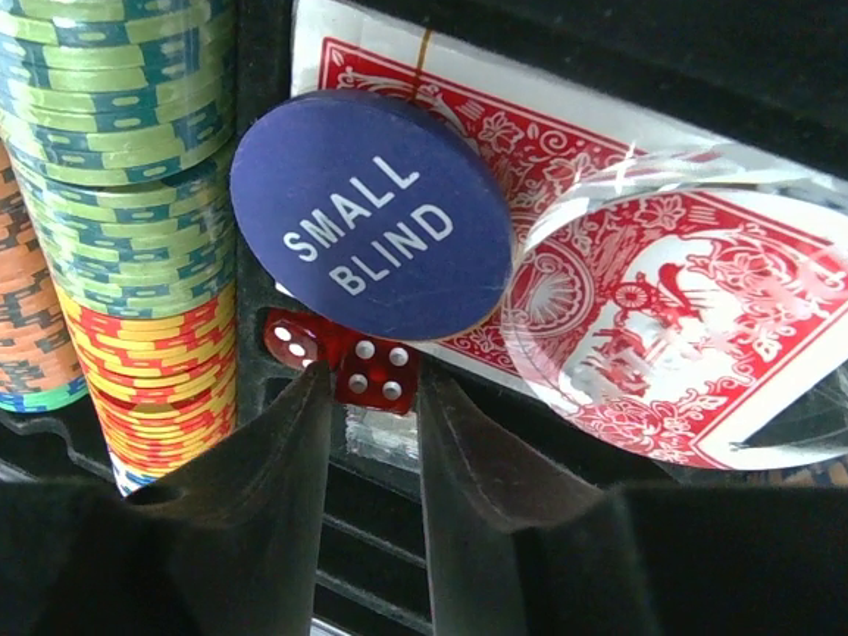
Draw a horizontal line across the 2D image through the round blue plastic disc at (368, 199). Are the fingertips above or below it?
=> Below
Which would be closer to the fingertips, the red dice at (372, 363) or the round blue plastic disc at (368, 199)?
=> The red dice
